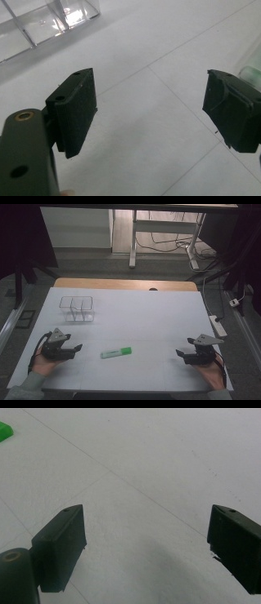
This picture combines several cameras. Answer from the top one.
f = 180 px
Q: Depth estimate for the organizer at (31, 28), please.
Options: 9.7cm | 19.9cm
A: 19.9cm
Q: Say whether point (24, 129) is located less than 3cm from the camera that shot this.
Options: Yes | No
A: No
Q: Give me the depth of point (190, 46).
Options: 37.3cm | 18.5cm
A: 18.5cm
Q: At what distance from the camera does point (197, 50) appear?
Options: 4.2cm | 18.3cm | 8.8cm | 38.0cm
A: 18.3cm
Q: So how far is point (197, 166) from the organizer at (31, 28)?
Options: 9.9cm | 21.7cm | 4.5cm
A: 21.7cm
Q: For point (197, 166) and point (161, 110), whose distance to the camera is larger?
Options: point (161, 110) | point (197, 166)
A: point (161, 110)
